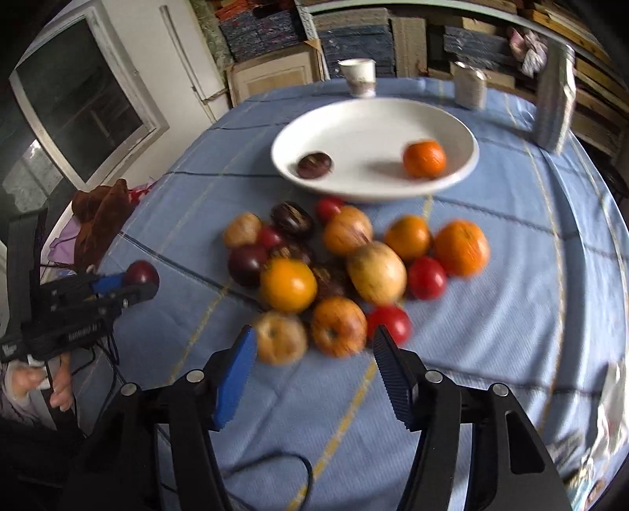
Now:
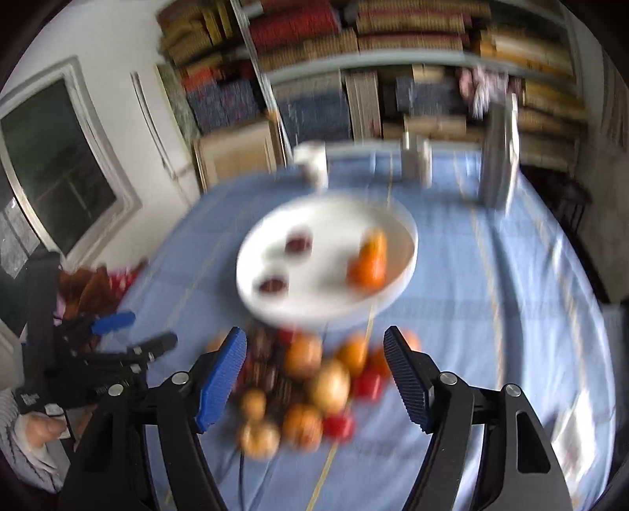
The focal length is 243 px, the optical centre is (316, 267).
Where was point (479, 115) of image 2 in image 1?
[529, 72]
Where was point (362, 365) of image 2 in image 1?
[424, 246]
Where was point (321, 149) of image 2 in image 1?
[369, 62]
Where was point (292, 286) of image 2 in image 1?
[337, 169]
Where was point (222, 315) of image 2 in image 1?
[250, 200]
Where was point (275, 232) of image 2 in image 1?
[318, 125]
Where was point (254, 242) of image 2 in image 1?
[293, 131]
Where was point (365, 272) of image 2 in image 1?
[426, 152]
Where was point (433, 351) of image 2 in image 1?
[497, 254]
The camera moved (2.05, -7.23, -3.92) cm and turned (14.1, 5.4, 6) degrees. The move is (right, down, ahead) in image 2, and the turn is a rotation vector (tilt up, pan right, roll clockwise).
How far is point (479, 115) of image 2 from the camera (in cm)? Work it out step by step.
Match in image 1: (529, 72)
Lens distortion: too large to triangulate
Depth ≈ 78.5 cm
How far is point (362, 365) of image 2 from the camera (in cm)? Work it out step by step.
Match in image 1: (424, 246)
Lens distortion: too large to triangulate
Depth ≈ 21.5 cm
